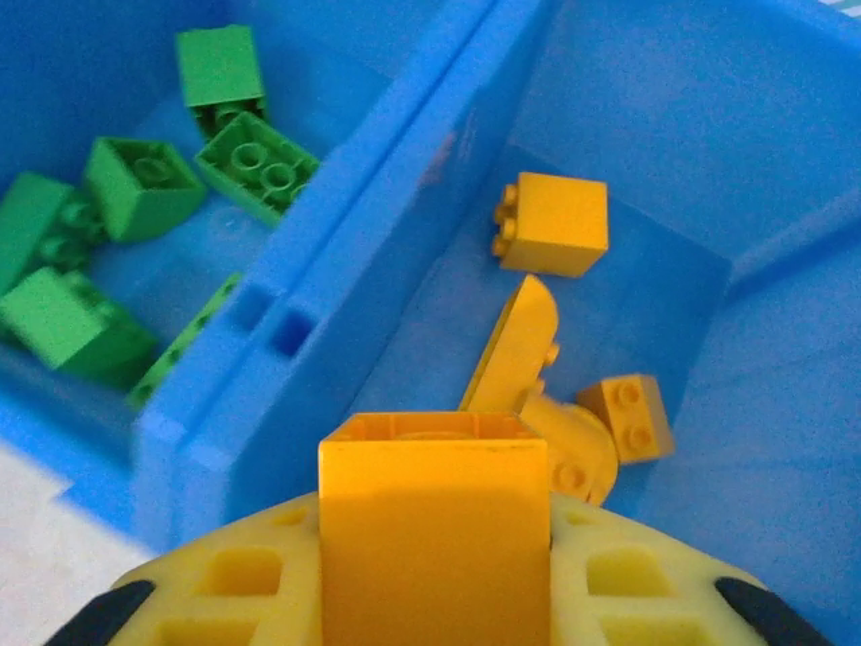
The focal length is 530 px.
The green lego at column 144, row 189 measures 0.04 m across.
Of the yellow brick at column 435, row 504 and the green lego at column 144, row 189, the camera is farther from the green lego.
